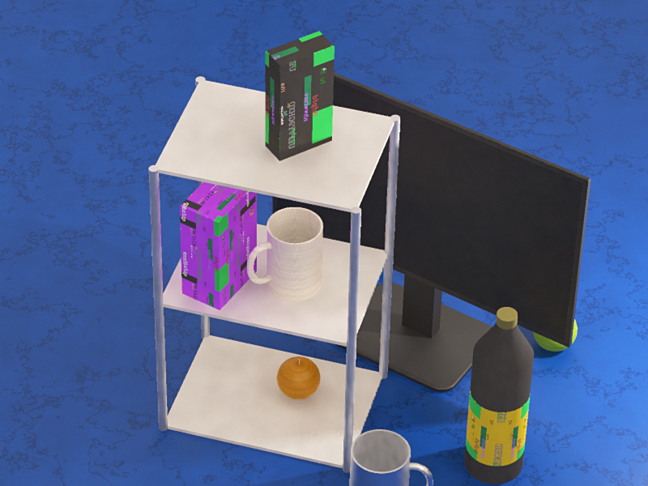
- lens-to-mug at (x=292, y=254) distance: 360 cm.
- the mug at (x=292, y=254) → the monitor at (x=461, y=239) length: 31 cm.
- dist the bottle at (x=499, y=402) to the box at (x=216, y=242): 47 cm.
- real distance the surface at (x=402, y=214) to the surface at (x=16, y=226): 72 cm.
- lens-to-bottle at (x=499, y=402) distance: 364 cm.
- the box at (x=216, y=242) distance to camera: 355 cm.
